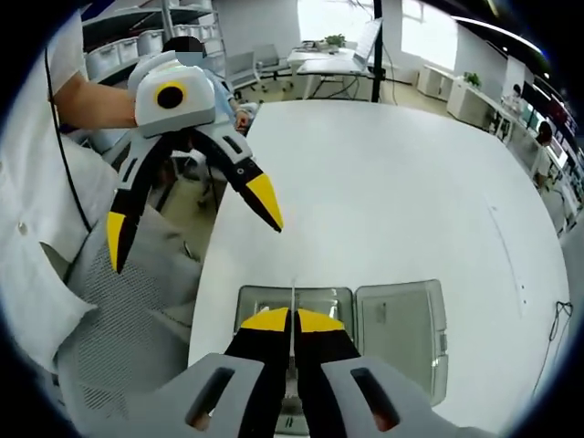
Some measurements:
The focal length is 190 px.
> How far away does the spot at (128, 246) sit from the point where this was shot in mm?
About 115 millimeters from the camera.
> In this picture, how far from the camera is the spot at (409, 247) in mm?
241 millimeters or so.
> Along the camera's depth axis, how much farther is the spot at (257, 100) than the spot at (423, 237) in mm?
Roughly 2304 millimeters farther from the camera.
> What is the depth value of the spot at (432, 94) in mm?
Roughly 2656 millimeters.
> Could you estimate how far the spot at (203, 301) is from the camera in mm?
It's about 223 millimeters away.
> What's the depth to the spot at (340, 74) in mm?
515 millimeters from the camera.
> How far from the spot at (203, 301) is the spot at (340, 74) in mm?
~750 millimeters
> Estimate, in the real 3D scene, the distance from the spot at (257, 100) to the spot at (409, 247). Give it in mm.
Roughly 3104 millimeters in a straight line.
